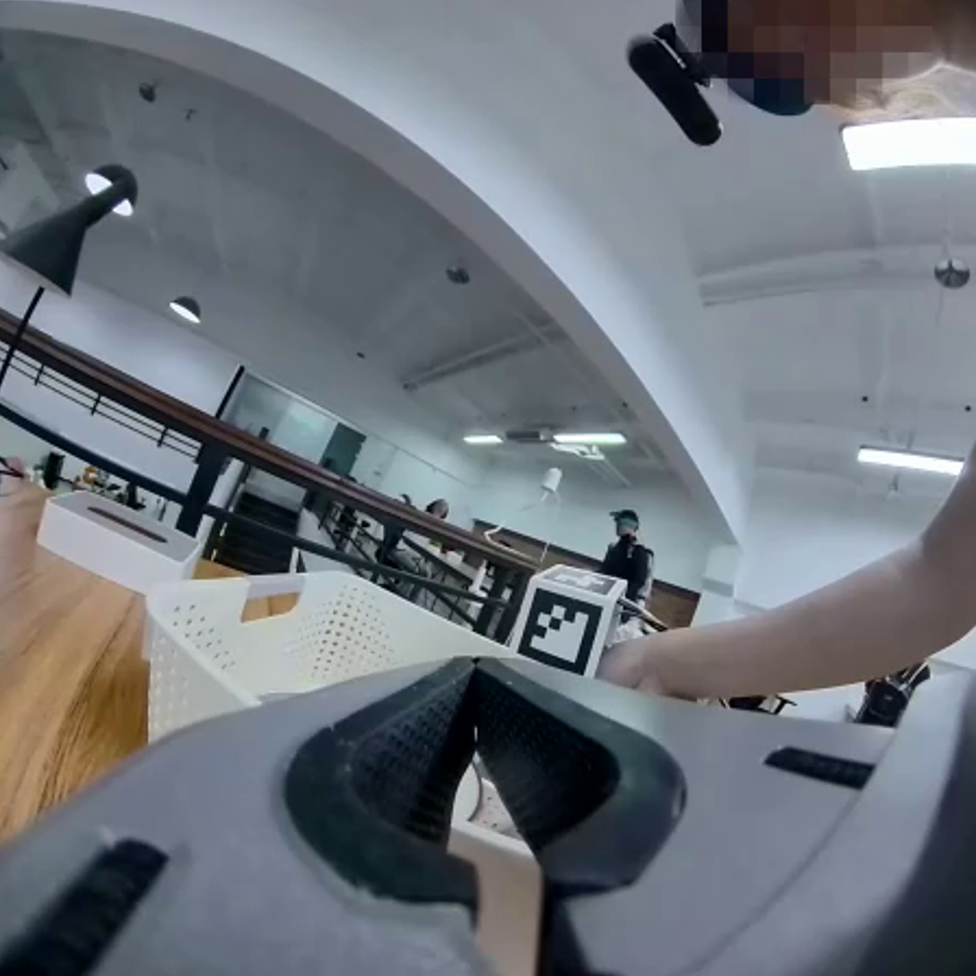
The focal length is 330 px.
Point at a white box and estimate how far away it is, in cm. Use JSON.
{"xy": [569, 611], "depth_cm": 22.0}
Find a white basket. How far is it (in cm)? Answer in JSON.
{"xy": [293, 654], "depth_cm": 27.8}
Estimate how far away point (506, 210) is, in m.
1.058
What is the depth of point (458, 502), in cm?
588.4
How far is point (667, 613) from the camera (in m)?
3.856
